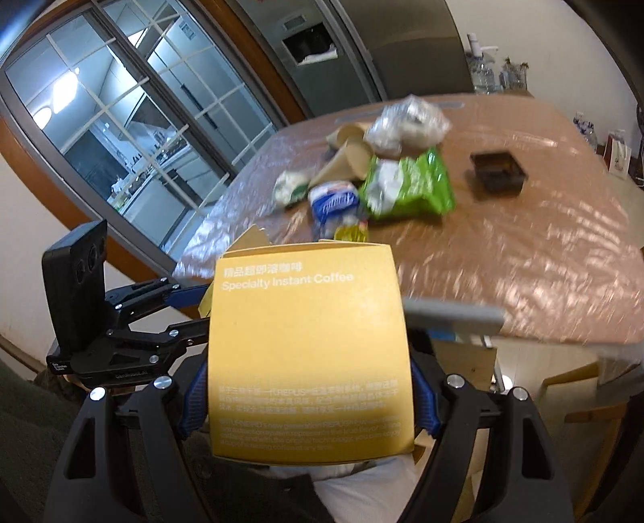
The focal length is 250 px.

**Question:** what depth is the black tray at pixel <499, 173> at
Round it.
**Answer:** About 20cm

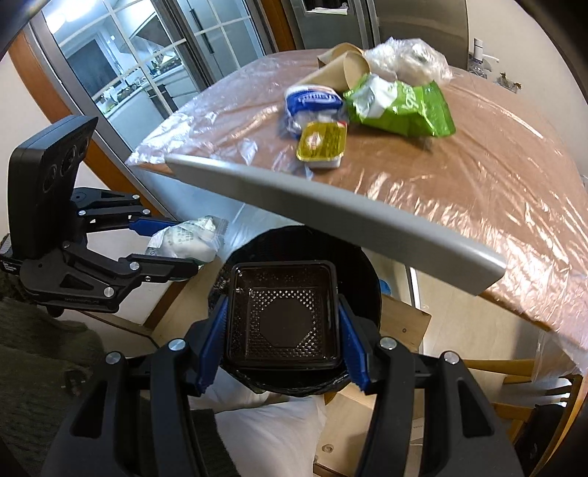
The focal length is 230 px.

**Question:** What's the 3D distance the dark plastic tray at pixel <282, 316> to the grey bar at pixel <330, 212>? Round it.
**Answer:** About 6cm

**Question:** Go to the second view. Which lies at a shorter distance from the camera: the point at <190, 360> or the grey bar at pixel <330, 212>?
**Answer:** The point at <190, 360>

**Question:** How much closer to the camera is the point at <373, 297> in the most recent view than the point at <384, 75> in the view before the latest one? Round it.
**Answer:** 57cm

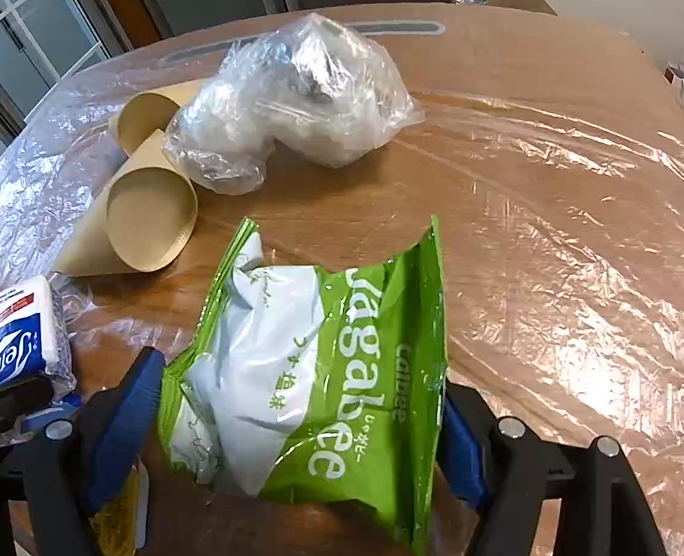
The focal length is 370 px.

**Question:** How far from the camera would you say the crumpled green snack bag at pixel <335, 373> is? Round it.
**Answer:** About 10cm

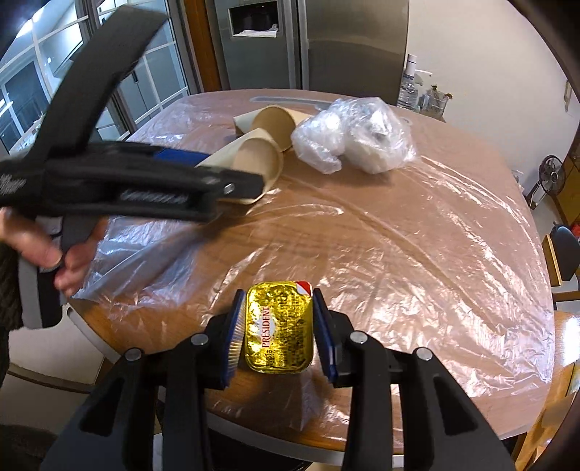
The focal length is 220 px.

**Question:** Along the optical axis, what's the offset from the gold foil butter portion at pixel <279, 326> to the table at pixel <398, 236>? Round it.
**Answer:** About 5cm

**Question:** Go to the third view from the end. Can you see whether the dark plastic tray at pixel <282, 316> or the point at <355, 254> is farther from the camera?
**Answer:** The point at <355, 254>

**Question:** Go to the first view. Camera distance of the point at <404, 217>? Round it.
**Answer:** About 23cm

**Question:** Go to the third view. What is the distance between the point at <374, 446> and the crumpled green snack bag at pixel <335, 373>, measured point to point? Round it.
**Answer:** About 2cm

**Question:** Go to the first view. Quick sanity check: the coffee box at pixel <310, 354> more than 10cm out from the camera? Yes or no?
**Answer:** No

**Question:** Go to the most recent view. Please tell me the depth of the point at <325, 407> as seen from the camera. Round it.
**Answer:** About 10cm

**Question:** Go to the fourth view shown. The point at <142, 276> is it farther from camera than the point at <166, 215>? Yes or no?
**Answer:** Yes

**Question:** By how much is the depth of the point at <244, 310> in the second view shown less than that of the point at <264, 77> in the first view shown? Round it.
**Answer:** 93cm

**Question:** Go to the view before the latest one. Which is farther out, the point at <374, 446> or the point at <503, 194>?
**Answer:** The point at <503, 194>

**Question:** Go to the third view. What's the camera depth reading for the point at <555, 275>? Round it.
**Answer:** About 14cm

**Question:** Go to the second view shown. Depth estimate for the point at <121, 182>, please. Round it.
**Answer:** About 68cm

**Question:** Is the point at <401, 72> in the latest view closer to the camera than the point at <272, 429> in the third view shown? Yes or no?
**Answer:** No

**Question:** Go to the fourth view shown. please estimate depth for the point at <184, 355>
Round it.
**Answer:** About 7cm

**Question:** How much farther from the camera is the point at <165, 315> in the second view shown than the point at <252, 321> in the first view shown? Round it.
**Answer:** 102cm

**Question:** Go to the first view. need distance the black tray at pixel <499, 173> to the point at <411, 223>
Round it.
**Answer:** About 13cm

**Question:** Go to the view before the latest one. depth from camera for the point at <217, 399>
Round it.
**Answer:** About 9cm

